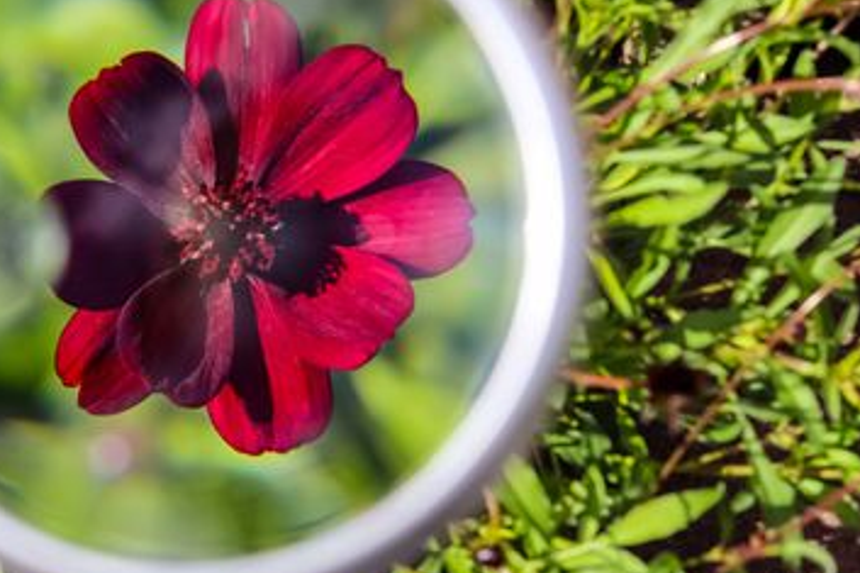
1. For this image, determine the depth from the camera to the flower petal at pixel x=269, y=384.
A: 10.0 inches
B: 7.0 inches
A
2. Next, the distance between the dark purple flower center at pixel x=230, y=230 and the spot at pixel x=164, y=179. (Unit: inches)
0.4 inches
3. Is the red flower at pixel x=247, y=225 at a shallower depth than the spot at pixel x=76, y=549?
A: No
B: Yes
A
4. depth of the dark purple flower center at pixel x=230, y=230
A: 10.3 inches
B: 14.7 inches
A
